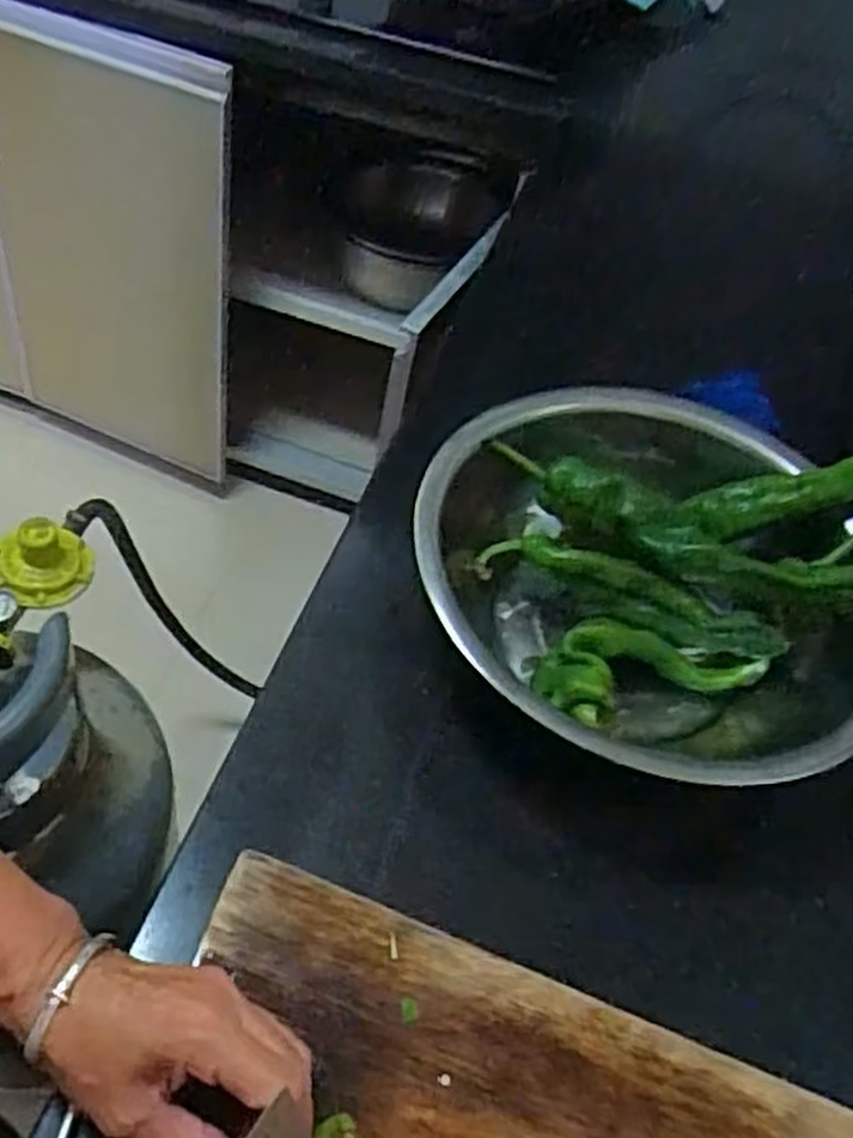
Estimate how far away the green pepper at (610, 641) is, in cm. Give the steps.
Endpoints: (562, 636), (755, 684)
Actual size ≈ 11.3 cm
Size in the image = √((755 − 562)² + (684 − 636)²) = 199 px
Focal length ≈ 940 px
Distance from the camera = focal length × actual size / size in the image = 940 × 11.3 / 199 = 53.4 cm
